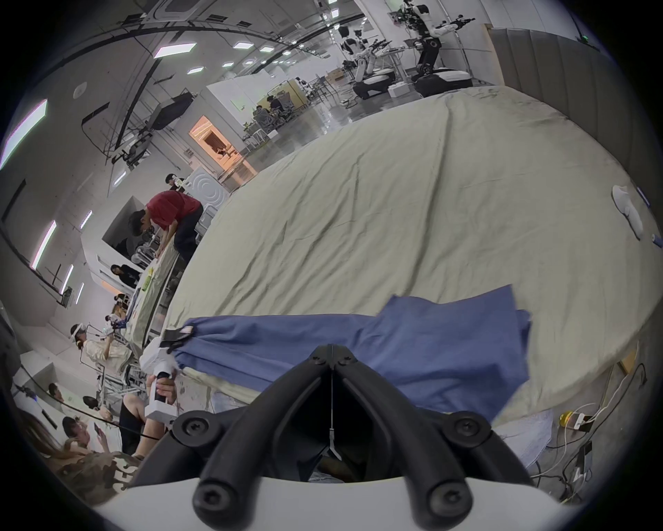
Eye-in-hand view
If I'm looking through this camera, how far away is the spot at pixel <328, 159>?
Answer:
I'd say 68.0 cm.
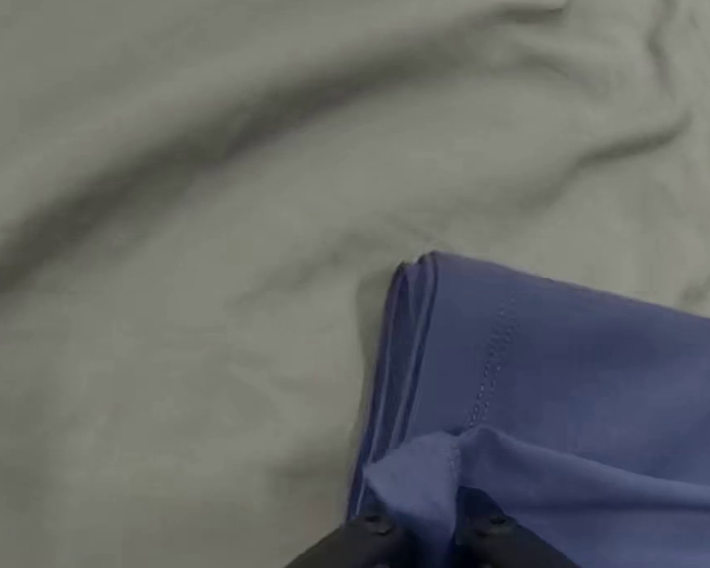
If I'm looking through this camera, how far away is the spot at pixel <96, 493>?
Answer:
I'd say 9.0 cm.
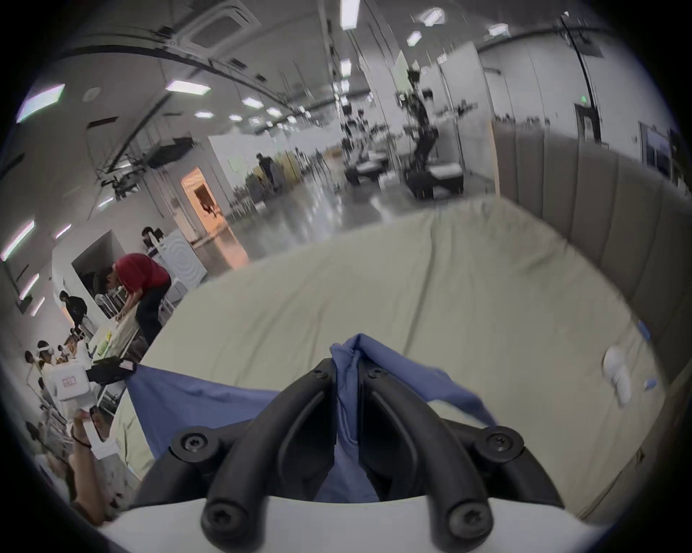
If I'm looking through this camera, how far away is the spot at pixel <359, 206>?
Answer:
I'd say 277.2 cm.
